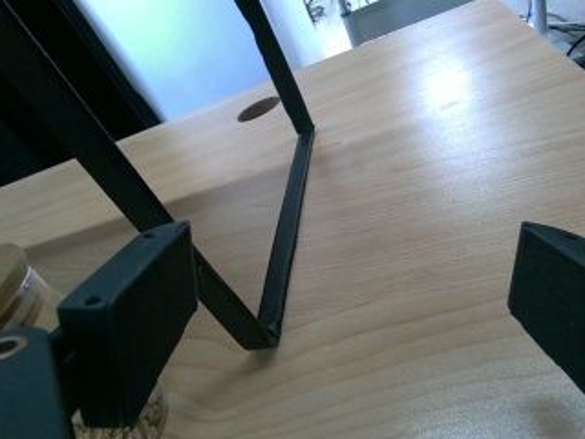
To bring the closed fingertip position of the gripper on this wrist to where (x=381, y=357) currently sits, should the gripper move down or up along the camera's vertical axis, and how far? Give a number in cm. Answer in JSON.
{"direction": "down", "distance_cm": 4.4}

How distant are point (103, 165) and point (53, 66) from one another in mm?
26

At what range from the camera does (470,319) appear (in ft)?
0.46

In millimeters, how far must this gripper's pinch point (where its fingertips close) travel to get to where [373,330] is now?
58

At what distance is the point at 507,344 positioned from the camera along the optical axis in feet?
0.42

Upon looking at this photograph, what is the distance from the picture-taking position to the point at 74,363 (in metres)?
0.06

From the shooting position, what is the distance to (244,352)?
0.17m

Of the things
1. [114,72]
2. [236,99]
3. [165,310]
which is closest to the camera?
[165,310]

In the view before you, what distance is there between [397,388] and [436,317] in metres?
0.03

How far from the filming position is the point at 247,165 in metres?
0.32

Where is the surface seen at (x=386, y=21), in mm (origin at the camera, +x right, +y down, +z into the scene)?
(401, -840, 1652)

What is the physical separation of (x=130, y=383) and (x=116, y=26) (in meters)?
1.95

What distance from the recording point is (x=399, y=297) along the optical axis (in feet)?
0.53

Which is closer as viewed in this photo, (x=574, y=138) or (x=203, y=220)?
(x=574, y=138)

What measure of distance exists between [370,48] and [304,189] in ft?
0.78

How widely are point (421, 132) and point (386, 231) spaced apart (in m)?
0.09

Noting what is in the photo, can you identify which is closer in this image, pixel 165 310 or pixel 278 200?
pixel 165 310

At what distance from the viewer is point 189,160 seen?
0.38 metres

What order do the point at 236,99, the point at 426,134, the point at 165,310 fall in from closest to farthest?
1. the point at 165,310
2. the point at 426,134
3. the point at 236,99

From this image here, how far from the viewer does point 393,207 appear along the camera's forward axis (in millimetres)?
202

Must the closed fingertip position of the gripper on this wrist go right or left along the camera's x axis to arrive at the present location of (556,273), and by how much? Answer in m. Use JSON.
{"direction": "right", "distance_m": 0.038}

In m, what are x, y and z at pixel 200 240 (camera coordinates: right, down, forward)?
(-0.059, 0.014, 0.263)

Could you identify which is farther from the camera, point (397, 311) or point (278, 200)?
point (278, 200)

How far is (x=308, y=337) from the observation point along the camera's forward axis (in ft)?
0.54

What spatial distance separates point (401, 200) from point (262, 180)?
11.6cm

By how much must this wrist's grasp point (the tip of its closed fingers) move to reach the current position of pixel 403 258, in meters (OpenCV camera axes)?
(0.034, 0.011, 0.063)

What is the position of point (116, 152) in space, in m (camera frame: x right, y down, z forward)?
(-0.048, -0.018, 0.112)
